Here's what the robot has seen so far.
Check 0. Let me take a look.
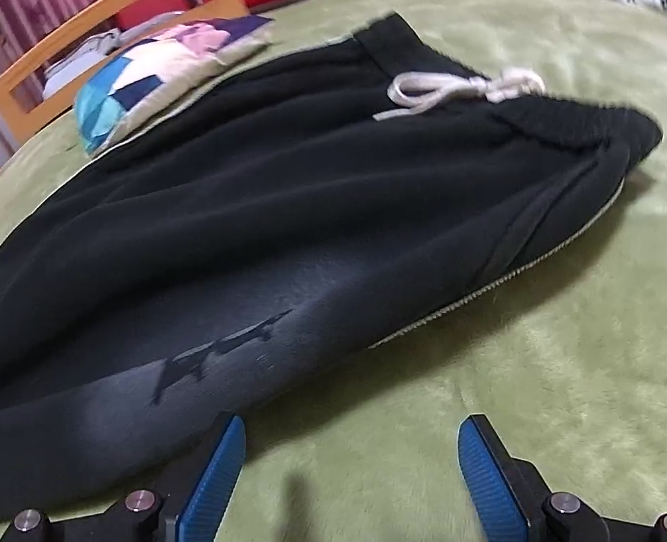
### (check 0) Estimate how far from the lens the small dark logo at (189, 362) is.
About 150 mm

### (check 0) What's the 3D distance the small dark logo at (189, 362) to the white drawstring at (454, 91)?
About 252 mm

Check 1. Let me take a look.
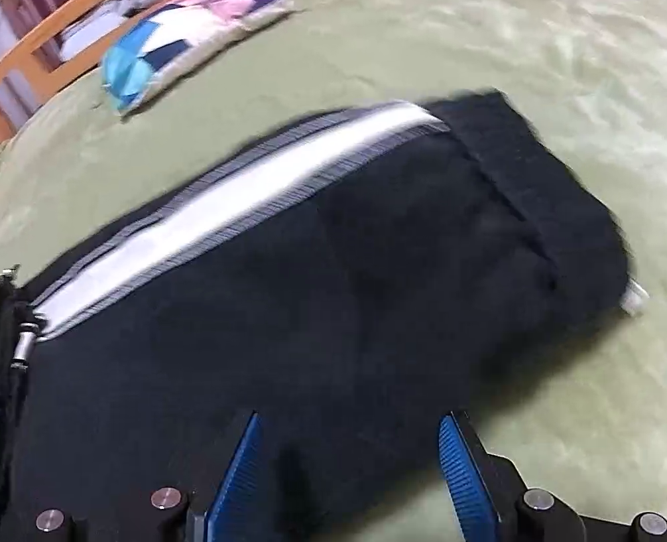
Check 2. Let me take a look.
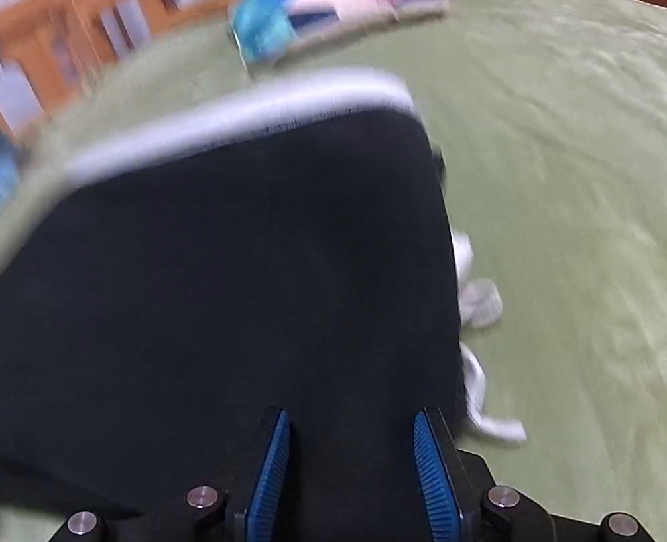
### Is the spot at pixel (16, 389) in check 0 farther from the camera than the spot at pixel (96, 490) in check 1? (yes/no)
Yes

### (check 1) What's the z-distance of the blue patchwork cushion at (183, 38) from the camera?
About 539 mm

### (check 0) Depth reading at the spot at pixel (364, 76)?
About 351 mm

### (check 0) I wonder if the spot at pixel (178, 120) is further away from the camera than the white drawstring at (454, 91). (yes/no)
Yes

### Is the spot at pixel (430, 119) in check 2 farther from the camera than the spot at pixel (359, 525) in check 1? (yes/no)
Yes

